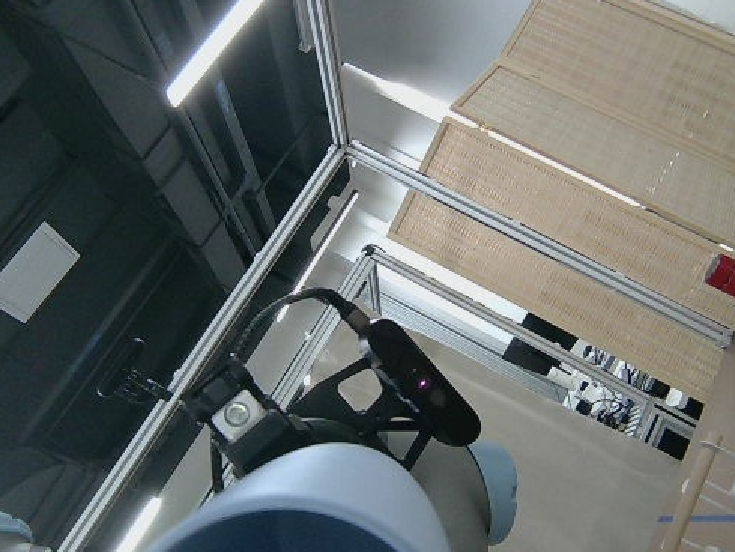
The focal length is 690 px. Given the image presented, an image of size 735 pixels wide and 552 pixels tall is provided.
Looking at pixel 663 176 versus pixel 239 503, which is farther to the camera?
pixel 663 176

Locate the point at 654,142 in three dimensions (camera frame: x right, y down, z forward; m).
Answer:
(0.864, -0.403, 2.044)

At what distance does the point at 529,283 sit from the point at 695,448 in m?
0.716

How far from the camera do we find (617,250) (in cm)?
182.1

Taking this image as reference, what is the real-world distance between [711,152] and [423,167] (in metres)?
0.879

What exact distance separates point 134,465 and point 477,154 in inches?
47.14

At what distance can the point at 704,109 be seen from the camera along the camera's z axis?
2.078m

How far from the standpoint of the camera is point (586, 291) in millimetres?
1867

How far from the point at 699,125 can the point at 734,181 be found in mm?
209

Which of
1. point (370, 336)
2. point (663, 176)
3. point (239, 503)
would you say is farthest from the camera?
point (663, 176)

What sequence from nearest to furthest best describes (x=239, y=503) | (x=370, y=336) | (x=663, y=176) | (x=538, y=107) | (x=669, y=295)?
1. (x=239, y=503)
2. (x=370, y=336)
3. (x=669, y=295)
4. (x=663, y=176)
5. (x=538, y=107)

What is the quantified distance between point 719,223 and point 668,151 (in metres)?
0.297

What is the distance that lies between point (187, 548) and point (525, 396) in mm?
1831

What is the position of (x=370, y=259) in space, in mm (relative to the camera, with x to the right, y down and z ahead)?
(10, -50, 2108)

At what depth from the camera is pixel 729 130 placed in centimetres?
204.9

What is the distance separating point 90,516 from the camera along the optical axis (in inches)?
48.30

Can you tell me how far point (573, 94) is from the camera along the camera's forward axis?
2133 millimetres

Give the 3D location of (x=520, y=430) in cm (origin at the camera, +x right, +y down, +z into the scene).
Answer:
(41.8, 42.2, 187.3)

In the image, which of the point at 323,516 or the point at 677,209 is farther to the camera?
the point at 677,209

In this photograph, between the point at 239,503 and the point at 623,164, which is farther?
the point at 623,164

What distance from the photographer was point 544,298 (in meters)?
1.888

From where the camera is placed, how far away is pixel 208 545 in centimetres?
17.4

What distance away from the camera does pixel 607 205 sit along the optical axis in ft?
6.086
